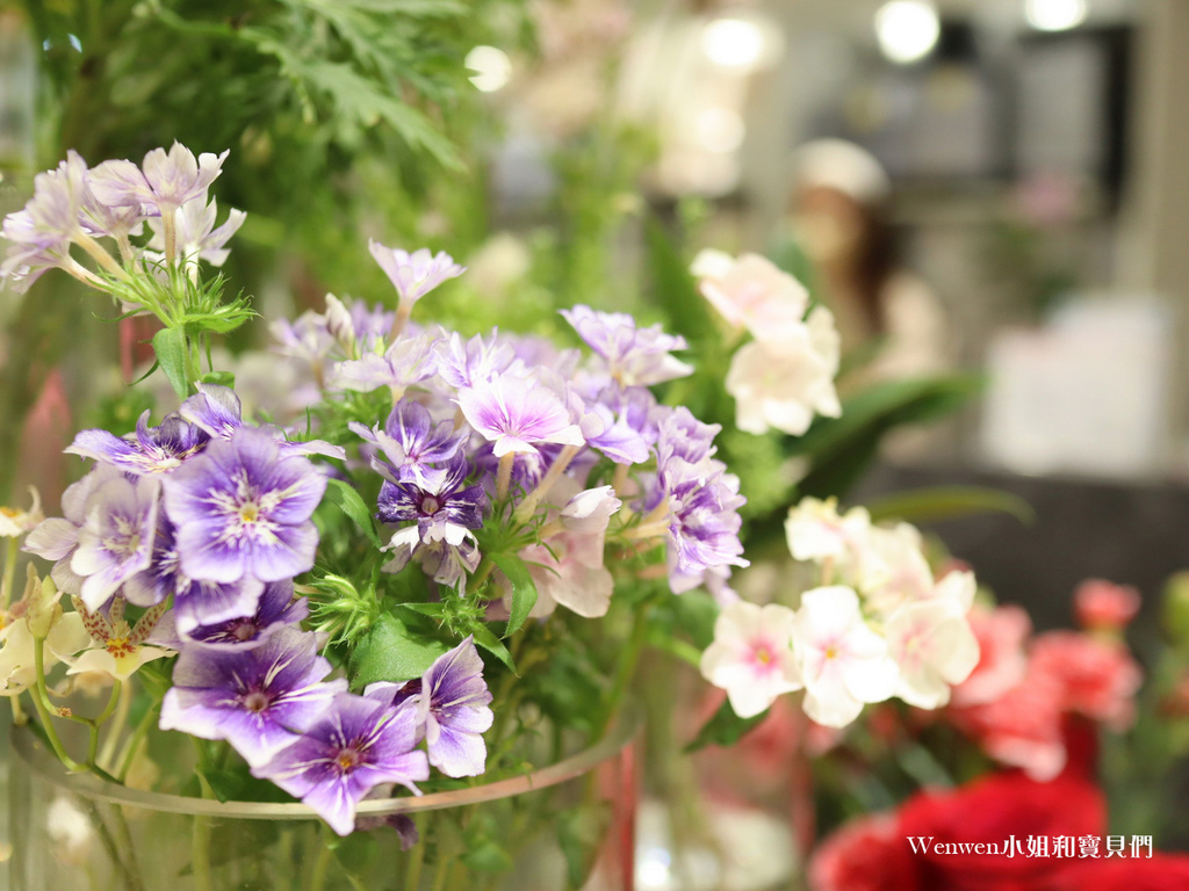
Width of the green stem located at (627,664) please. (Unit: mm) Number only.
3

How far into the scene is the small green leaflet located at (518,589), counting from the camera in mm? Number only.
215

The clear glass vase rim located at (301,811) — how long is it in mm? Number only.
95

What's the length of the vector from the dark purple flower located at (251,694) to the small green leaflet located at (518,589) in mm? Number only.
42

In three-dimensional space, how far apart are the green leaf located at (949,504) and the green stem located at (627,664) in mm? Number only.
112

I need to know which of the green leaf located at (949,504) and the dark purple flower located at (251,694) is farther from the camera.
green leaf

